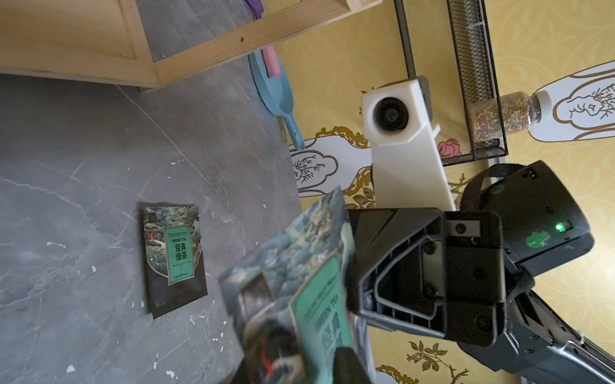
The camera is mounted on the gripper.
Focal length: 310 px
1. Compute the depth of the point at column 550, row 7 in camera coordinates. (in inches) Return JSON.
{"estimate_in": 23}
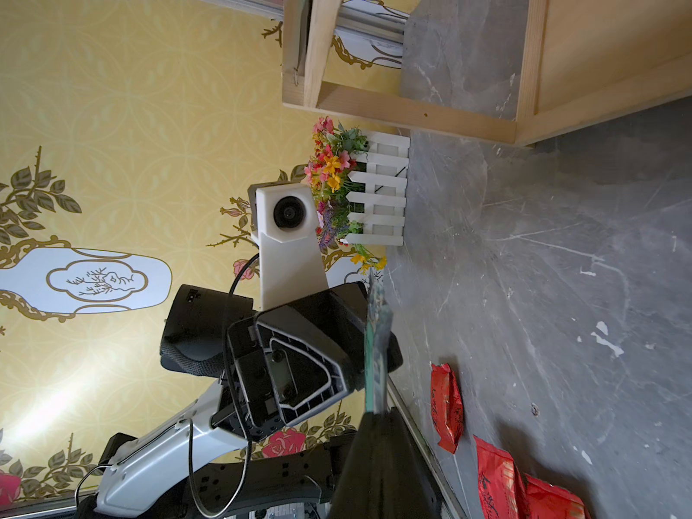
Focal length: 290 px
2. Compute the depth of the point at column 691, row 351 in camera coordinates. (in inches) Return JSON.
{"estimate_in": 6}
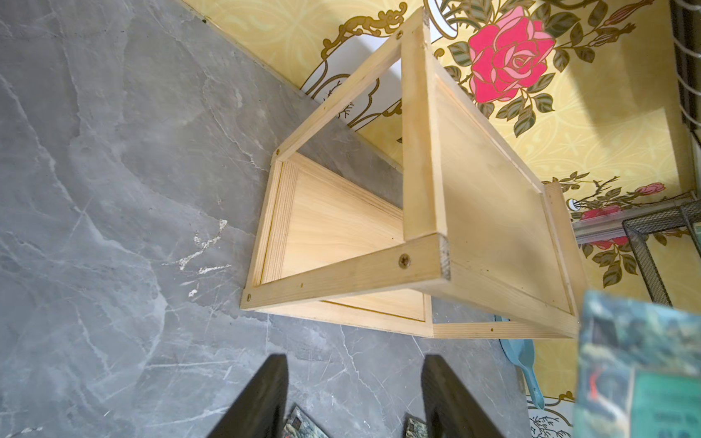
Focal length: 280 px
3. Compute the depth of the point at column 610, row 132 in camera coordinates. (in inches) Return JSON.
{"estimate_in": 18}
